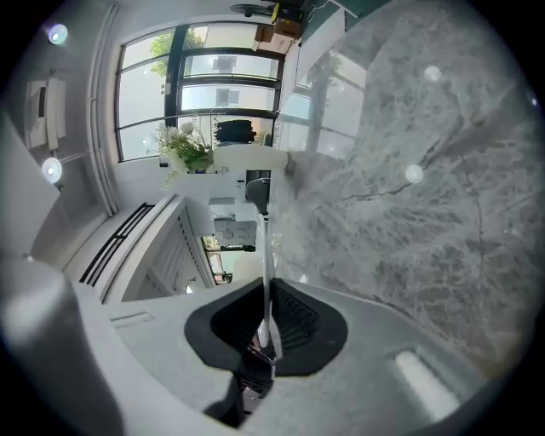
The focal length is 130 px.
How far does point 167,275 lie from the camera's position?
7.708ft

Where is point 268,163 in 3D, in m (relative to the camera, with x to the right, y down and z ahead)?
(-0.005, -0.154, 0.358)

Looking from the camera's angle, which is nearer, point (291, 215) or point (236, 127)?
point (291, 215)

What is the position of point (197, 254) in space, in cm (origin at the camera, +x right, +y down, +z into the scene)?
(-252.7, 129.2, 401.5)

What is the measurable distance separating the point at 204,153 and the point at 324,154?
0.29 meters

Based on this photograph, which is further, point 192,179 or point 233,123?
point 192,179

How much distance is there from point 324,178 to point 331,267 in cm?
14.6

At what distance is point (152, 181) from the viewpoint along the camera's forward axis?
2.59m

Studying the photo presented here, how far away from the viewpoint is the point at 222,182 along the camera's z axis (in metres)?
3.01

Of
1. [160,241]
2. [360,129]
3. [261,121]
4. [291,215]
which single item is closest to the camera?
[360,129]

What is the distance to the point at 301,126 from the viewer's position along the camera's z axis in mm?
267

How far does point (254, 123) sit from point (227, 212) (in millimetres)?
2265

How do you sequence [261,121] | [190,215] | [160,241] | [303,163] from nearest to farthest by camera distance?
[303,163] → [160,241] → [261,121] → [190,215]

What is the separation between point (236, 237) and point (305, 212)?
3398 millimetres

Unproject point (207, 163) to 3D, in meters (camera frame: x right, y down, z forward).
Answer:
(-0.173, -0.146, 0.320)

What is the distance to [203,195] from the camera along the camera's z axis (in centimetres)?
308.8

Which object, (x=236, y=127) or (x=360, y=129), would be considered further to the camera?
(x=236, y=127)

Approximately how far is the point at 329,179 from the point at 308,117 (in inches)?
6.15

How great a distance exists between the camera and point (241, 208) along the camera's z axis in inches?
116.07

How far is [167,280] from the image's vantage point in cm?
230.6

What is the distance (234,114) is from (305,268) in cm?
337.7

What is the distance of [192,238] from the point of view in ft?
11.96

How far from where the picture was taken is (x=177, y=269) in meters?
2.88
